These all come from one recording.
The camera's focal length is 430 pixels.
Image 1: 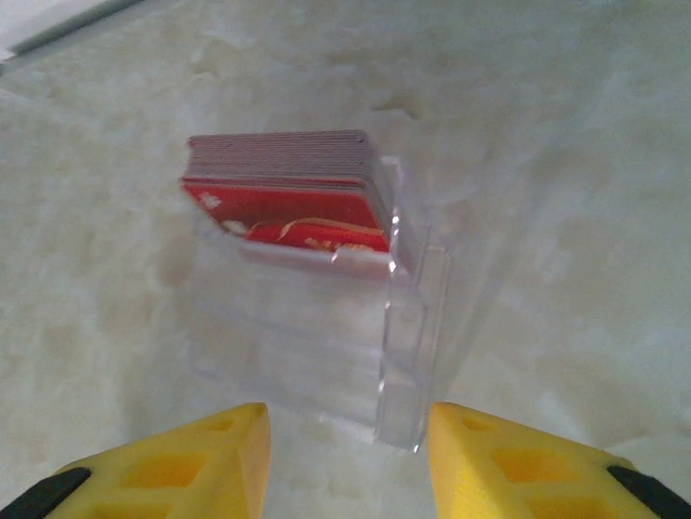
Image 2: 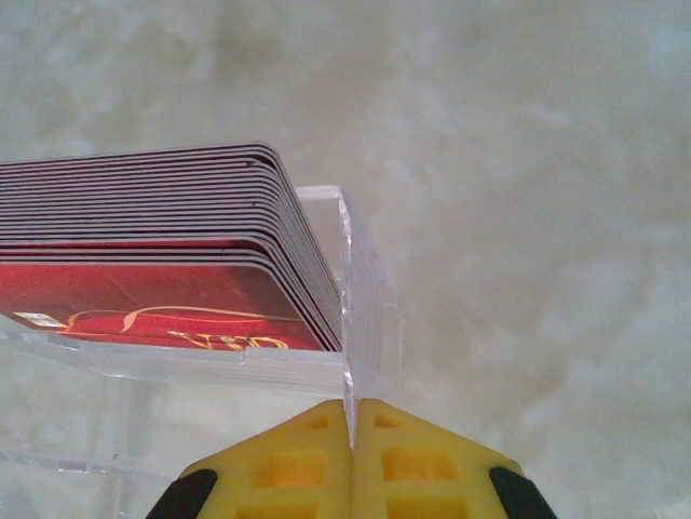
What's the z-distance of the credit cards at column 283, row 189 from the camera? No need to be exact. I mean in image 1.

14 centimeters.

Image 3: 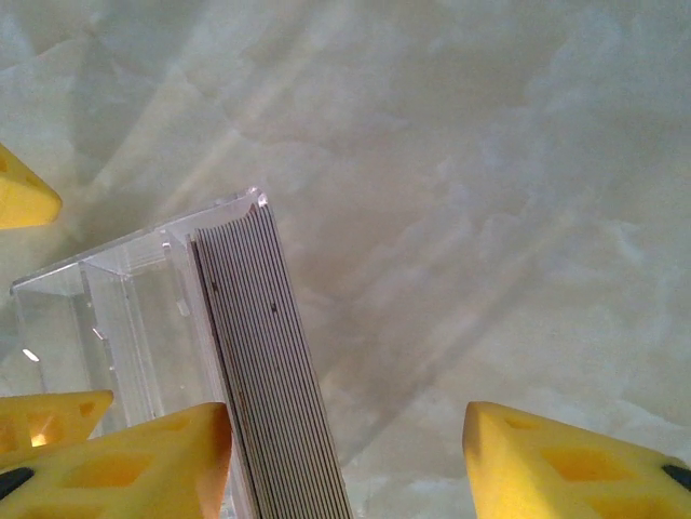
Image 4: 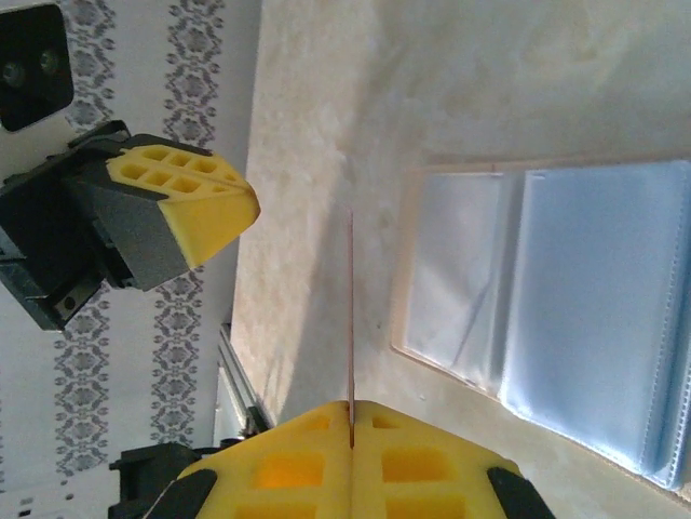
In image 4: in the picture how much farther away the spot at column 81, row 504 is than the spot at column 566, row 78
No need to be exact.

19 centimeters.

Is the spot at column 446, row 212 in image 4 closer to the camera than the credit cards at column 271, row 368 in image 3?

No.

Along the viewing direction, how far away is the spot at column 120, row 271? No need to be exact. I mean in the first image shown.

32 centimeters.

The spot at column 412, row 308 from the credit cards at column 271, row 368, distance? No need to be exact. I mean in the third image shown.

9 centimeters.

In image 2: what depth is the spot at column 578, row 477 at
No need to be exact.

16 centimeters.

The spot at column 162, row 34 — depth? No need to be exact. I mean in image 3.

19 centimeters.

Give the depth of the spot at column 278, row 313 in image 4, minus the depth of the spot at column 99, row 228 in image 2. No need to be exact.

38 centimeters.

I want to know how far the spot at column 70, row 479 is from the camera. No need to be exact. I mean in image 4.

36 centimeters.

